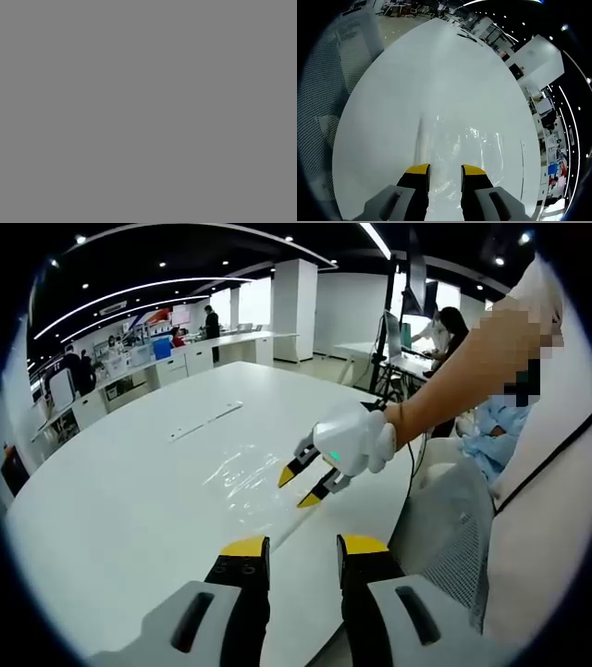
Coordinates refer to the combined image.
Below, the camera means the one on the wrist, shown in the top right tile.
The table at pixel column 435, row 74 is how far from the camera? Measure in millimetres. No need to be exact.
226

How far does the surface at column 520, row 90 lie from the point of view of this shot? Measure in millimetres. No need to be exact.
746

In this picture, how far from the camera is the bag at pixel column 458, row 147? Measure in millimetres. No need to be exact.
175

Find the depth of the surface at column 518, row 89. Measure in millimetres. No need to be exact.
697

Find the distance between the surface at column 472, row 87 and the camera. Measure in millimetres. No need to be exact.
277

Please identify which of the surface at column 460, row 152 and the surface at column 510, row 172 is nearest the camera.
surface at column 460, row 152

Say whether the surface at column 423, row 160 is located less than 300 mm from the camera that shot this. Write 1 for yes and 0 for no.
1

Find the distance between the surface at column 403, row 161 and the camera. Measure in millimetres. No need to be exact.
123

